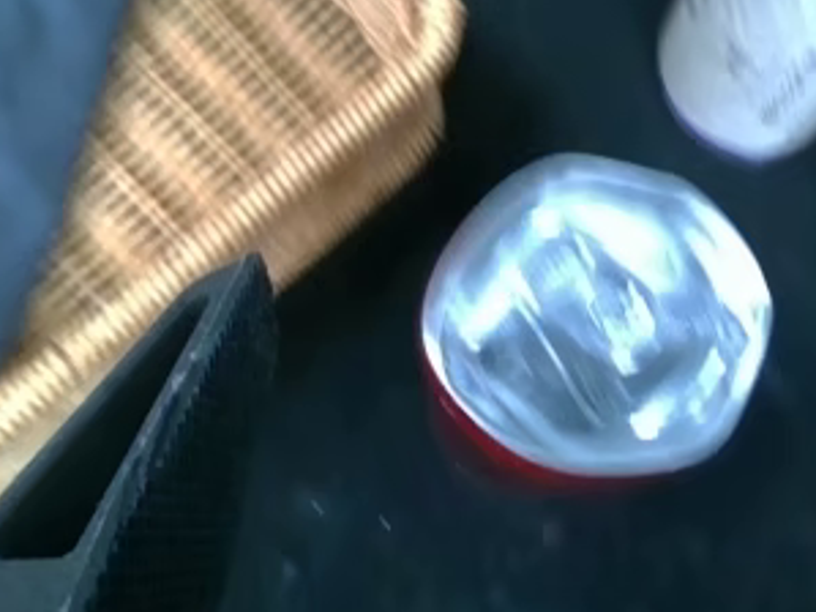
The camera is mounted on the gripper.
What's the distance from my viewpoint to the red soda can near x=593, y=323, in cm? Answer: The camera is 14.3cm from the red soda can near x=593, y=323.
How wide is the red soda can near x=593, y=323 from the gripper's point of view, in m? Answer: Roughly 0.056m.
